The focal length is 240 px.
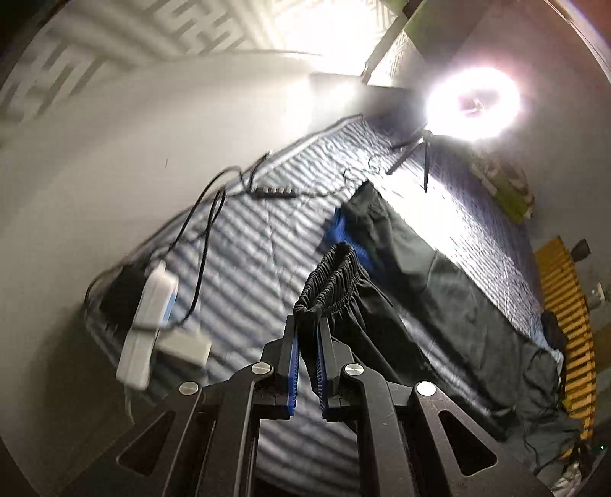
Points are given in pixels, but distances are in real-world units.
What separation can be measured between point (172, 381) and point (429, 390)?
0.891 ft

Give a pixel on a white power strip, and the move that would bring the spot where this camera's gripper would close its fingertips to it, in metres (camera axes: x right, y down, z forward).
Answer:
(147, 325), offset (-0.163, 0.035, 0.060)

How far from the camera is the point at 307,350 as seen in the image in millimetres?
109

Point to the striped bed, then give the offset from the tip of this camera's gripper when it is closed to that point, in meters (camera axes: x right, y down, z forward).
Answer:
[248,245], offset (-0.087, -0.053, 0.211)

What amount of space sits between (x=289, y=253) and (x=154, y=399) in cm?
28.4

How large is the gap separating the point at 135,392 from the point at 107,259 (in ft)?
0.593

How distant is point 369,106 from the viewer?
2.403 feet

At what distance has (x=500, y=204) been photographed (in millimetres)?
1157

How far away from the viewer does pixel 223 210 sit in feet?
1.157

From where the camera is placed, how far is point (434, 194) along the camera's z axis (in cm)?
67.8

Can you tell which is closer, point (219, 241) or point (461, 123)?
point (219, 241)

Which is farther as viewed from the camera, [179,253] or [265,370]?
[179,253]

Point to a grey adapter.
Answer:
[183, 344]

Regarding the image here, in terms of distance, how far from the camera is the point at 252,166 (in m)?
0.429

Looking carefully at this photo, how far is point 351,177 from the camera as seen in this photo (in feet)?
1.725

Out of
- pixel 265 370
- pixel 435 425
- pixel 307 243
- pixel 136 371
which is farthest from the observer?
pixel 307 243

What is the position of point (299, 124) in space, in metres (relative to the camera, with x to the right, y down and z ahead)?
(-0.018, -0.300, 0.470)

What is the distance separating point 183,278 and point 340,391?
0.901 ft

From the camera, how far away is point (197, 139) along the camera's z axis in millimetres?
268

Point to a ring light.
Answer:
(474, 103)

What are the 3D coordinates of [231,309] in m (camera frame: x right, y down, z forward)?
(-0.097, 0.067, 0.286)
